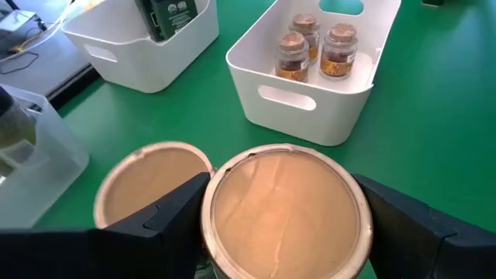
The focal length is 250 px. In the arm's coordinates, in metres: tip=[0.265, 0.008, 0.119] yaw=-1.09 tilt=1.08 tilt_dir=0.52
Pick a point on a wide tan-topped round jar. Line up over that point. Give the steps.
Wide tan-topped round jar: at (283, 202)
Where the gripper would land: (273, 185)
Error right in the picture: about 0.002 m
Error up in the picture: about -0.017 m
Picture right, in the arm's axes = (cos(yaw), sin(yaw)) = (cos(-1.09), sin(-1.09)) = (0.462, -0.887)
Picture up, in the arm's axes = (-sin(yaw), cos(yaw)) = (0.887, 0.462)
Move = error right * picture right + error up * picture up = 0.002 * (0.462, -0.887) + (-0.017) * (0.887, 0.462) = (-0.014, -0.010) m
New position = tip + move = (0.265, 0.008) + (-0.014, -0.010) = (0.251, -0.002) m
Distance to move = sqrt((-0.014)^2 + (-0.010)^2) = 0.017 m
Lined up before the move (within 0.02 m)? 0.017 < 0.02, so yes
